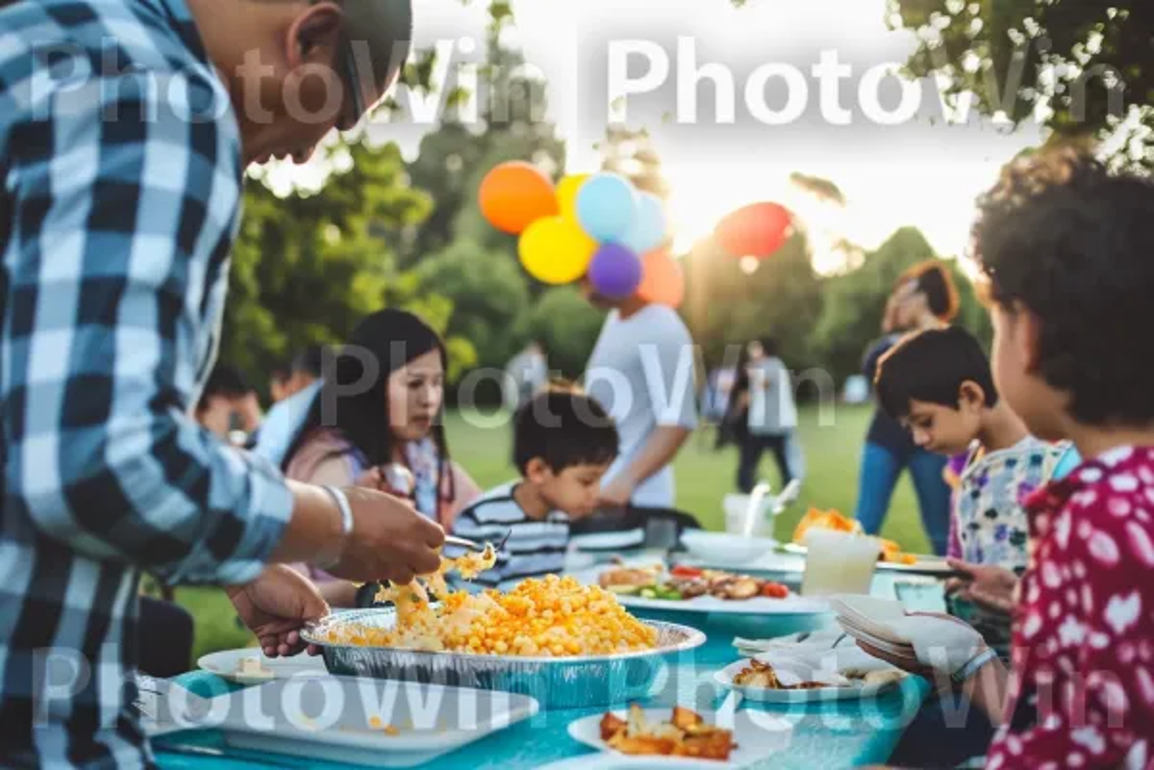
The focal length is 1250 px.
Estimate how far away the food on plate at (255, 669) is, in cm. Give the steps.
Endpoints: (237, 668), (274, 675)
Real size ≈ 5.6 cm
Size in pixels = √((274 - 237)² + (675 - 668)²) = 38 px
Depth = focal length × real size / size in pixels = 1250 × 5.6 / 38 = 184.2 cm
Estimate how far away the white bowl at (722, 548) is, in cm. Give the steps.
Endpoints: (680, 541), (773, 549)
Real size ≈ 24.6 cm
Size in pixels = √((773 - 680)² + (549 - 541)²) = 93 px
Depth = focal length × real size / size in pixels = 1250 × 24.6 / 93 = 330.6 cm
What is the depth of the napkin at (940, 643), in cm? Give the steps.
Endpoints: (907, 614), (953, 673)
Real size ≈ 11.0 cm
Size in pixels = √((953 - 907)² + (673 - 614)²) = 75 px
Depth = focal length × real size / size in pixels = 1250 × 11.0 / 75 = 183.3 cm
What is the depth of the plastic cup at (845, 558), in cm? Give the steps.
Endpoints: (805, 561), (877, 561)
Real size ≈ 16.5 cm
Size in pixels = 877 - 805 = 72 px
Depth = focal length × real size / size in pixels = 1250 × 16.5 / 72 = 286.5 cm
